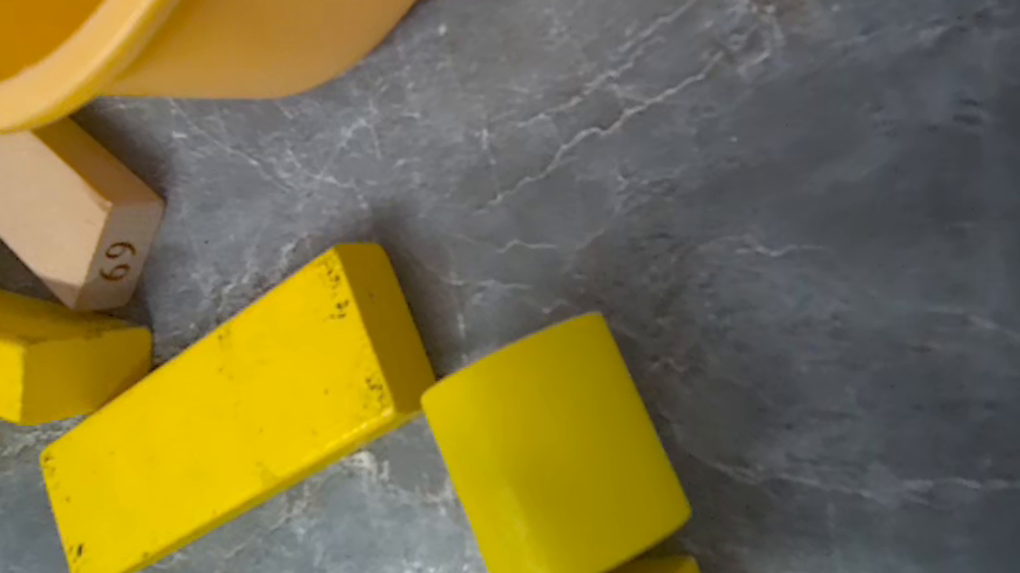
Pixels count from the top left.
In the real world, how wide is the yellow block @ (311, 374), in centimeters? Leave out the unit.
3.0
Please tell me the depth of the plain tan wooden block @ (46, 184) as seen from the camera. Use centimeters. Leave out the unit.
19.4
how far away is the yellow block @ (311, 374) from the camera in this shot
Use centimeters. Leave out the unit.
15.9
